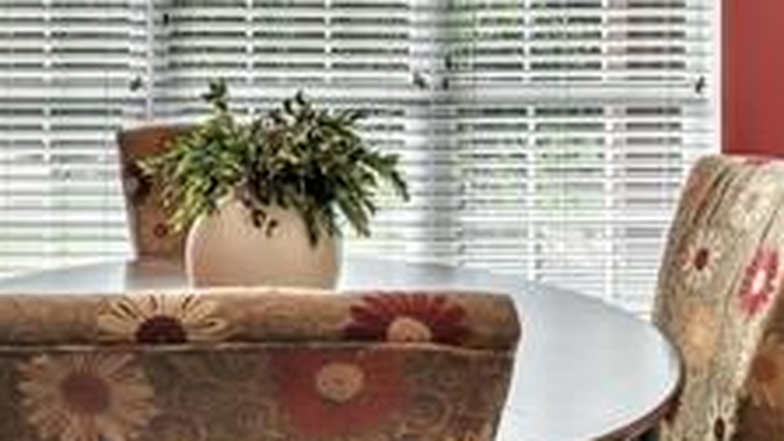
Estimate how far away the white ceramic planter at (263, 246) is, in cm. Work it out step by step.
Edge pixels: (184, 247), (342, 247)
Real size ≈ 21.8 cm
Size in pixels = 342 - 184 = 158 px
Focal length ≈ 1340 px
Distance from the camera = focal length × real size / size in pixels = 1340 × 21.8 / 158 = 184.9 cm
